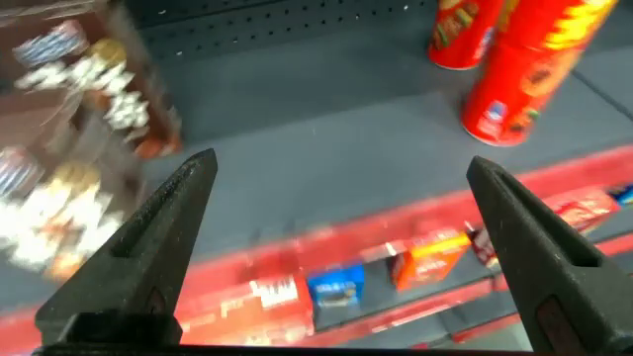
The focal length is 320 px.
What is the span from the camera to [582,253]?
8.3cm

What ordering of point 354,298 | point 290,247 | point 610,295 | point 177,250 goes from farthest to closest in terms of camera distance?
1. point 354,298
2. point 290,247
3. point 177,250
4. point 610,295

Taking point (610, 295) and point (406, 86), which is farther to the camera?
point (406, 86)

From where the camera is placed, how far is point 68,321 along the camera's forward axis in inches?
2.51

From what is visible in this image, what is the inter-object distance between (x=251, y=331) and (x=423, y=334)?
0.695 metres

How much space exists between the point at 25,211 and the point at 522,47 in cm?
34.9

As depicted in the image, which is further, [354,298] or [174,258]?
[354,298]

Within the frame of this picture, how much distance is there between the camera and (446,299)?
0.654 m

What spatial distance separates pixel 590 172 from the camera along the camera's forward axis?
0.314 meters

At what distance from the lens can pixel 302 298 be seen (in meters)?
0.499

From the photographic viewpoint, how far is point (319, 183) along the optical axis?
301 millimetres

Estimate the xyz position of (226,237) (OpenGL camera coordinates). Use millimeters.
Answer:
(-75, -46, -272)

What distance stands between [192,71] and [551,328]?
0.426m

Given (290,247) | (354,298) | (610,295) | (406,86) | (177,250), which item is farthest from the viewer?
(354,298)

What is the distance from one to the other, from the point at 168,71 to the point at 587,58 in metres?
0.505

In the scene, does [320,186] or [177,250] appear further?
[320,186]

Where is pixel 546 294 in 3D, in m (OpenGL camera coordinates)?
(0.060, -0.029, -0.084)

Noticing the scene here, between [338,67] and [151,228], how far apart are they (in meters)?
0.358

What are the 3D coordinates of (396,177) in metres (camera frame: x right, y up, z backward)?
(0.074, 0.005, -0.302)

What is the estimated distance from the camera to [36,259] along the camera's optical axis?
21.6cm

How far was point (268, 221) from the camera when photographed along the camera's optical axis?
0.919 ft

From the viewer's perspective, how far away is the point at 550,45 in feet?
0.779

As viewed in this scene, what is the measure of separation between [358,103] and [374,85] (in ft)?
0.122
